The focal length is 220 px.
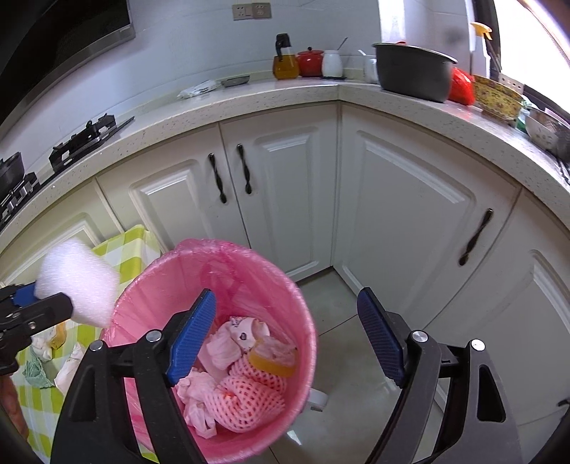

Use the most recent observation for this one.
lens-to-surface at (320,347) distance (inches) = 30
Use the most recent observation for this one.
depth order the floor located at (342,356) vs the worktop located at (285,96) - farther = floor
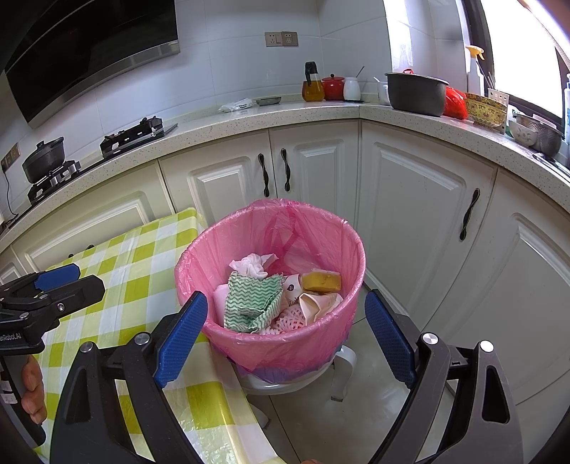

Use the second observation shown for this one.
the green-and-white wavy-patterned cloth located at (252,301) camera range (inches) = 12
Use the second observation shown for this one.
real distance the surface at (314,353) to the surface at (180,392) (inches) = 6
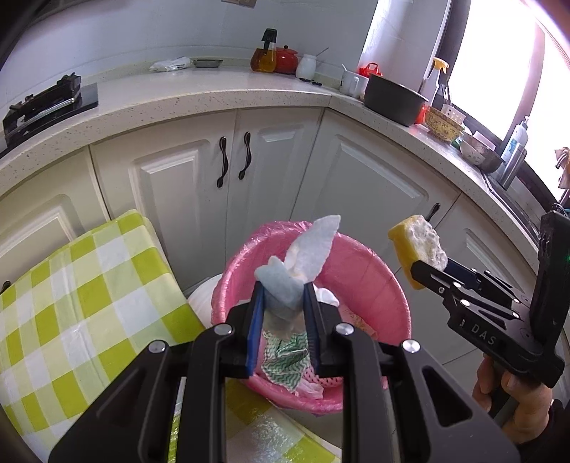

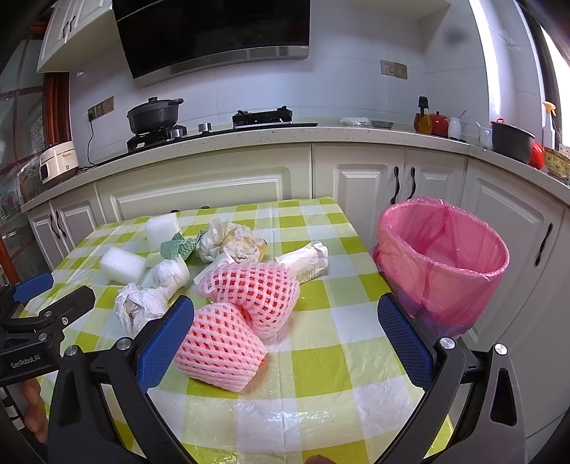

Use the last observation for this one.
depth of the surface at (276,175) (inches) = 23
